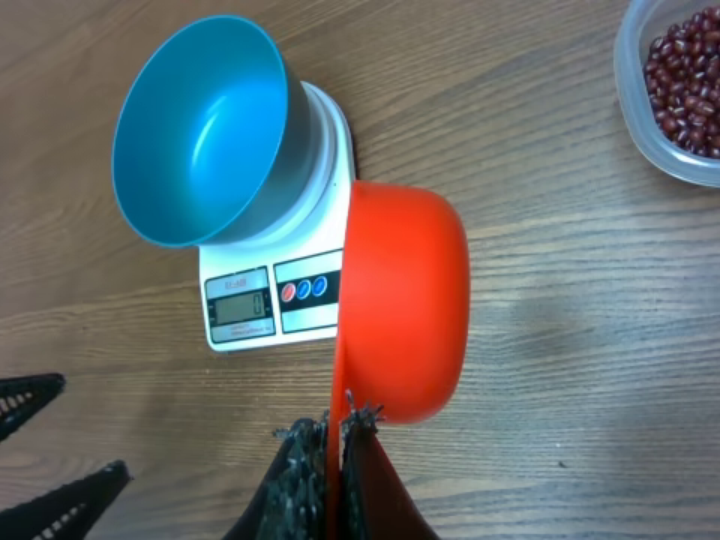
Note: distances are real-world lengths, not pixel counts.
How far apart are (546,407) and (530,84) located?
0.214 meters

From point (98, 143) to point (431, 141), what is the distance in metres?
0.408

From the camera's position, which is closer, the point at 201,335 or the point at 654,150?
the point at 654,150

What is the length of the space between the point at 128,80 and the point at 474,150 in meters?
0.422

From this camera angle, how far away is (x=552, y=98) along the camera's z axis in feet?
1.076

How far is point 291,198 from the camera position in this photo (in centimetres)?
34.5

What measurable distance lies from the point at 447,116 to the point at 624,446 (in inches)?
9.60

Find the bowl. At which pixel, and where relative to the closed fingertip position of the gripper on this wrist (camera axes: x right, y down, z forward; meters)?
(192, 128), offset (-0.137, -0.154, 0.309)

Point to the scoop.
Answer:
(410, 300)

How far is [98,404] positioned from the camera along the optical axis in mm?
485

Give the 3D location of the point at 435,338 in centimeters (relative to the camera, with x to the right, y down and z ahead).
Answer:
(1.6, 1.4, 10.3)

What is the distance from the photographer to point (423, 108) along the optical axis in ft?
1.215

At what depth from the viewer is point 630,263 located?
11.52 inches

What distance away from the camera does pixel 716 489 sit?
10.21 inches

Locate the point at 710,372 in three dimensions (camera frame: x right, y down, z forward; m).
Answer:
(0.189, 0.056, 0.268)

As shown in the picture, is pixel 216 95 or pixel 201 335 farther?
pixel 201 335

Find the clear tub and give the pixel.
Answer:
[648, 143]

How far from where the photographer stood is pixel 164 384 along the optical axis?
0.448m

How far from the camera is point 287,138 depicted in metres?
0.300

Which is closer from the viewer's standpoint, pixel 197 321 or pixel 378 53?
pixel 378 53
